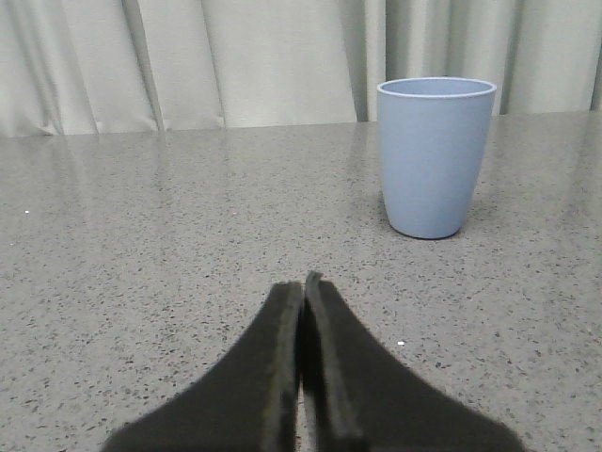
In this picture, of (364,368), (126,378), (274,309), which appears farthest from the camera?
(126,378)

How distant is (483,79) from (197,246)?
0.524m

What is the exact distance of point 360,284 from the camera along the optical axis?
285 mm

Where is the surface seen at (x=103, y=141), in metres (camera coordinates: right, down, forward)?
(-0.266, -0.085, 0.623)

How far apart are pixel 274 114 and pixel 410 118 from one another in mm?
408

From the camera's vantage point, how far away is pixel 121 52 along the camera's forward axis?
625 millimetres

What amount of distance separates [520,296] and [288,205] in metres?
0.200

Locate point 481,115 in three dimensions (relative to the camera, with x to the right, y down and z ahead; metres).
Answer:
(0.113, -0.056, 0.292)

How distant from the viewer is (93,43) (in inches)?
24.34

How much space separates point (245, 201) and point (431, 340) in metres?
0.226

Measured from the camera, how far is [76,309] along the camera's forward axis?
27.2cm

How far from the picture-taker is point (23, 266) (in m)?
0.320

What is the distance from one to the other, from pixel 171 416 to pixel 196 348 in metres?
0.182

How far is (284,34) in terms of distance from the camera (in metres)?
0.629

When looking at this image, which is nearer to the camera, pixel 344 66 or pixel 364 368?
pixel 364 368

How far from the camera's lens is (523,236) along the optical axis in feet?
1.101

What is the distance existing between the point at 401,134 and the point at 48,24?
539 millimetres

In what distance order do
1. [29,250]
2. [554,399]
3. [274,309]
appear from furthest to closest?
[29,250] > [554,399] > [274,309]

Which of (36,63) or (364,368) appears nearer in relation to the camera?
(364,368)

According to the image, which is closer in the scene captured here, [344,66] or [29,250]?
[29,250]

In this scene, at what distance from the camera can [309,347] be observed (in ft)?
0.334

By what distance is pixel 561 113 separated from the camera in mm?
684

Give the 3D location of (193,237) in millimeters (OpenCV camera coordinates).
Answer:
(-83, 25, 352)
